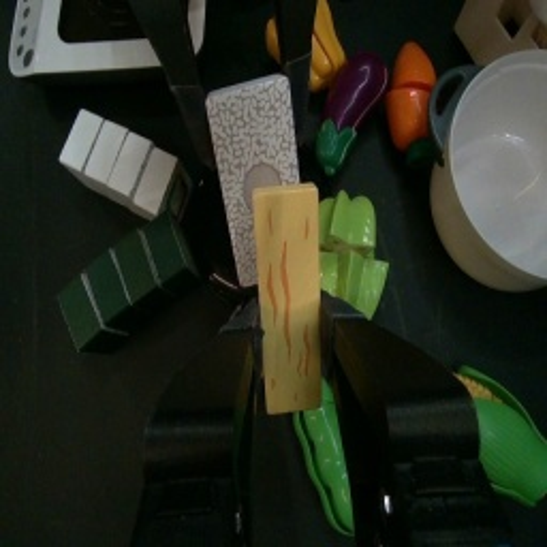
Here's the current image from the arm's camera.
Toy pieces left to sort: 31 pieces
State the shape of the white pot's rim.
Round, like a circle
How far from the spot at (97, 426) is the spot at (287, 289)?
approximately 20.9 centimeters
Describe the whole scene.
Black gripper fingers hold a yellow rectangular block above a dark surface. Around it are toy foods, including an eggplant, a carrot, a corn cob and green pieces, along with a white pot and segmented white and dark green blocks. Another pair of dark gripper fingers reaches in from the top near a speckled block.
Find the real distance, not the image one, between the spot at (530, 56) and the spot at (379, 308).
approximately 16.2 centimeters
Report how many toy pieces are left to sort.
There are 31 pieces left to sort.
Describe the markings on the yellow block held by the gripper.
It has wavy orange-brown streaks running along its length.
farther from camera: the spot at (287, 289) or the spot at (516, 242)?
the spot at (516, 242)
